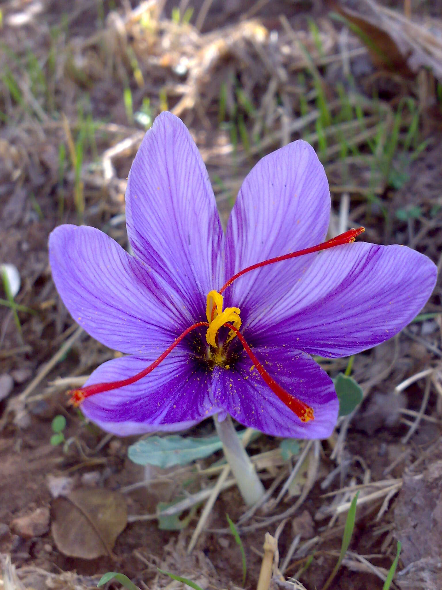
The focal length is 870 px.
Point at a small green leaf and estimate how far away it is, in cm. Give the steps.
Position in the image: (173, 450)
Edges: (127, 455), (240, 437)
Size in the image = √((240 - 127)² + (455 - 437)²) = 114 px
True size ≈ 2.4 cm
Distance = focal length · true size / size in the image = 870 · 2.4 / 114 = 18.3 cm
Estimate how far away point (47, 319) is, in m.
0.23
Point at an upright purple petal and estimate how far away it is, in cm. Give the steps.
Position in the image: (175, 213)
Edges: (156, 118), (195, 318)
Size in the image = √((195 - 156)² + (318 - 118)²) = 204 px
True size ≈ 3.9 cm
Distance = focal length · true size / size in the image = 870 · 3.9 / 204 = 16.6 cm
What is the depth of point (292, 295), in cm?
16.5
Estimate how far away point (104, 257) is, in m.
0.16
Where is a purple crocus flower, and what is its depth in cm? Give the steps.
Position in the image: (250, 304)
Edges: (61, 296), (430, 292)
Size in the image = √((430 - 61)² + (296 - 292)²) = 369 px
True size ≈ 6.8 cm
Distance = focal length · true size / size in the image = 870 · 6.8 / 369 = 16.0 cm
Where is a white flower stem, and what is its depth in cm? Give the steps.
Position in the image: (239, 462)
Edges: (217, 416), (255, 502)
Size in the image = √((255 - 217)² + (502 - 416)²) = 94 px
True size ≈ 1.9 cm
Distance = focal length · true size / size in the image = 870 · 1.9 / 94 = 17.6 cm
